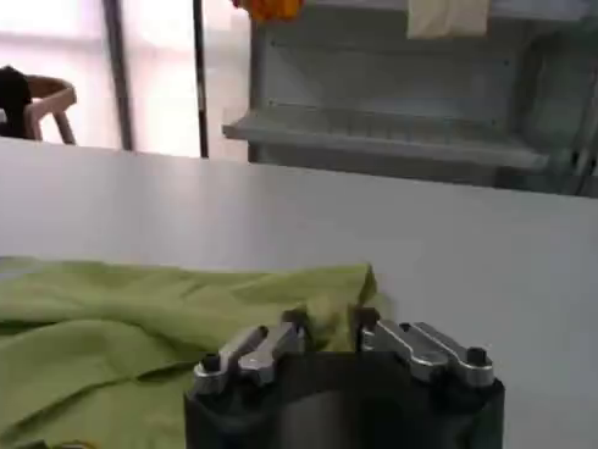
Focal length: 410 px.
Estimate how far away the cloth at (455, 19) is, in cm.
98.1
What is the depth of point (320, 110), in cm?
141.9
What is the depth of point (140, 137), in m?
1.88
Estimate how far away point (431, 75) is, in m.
1.37
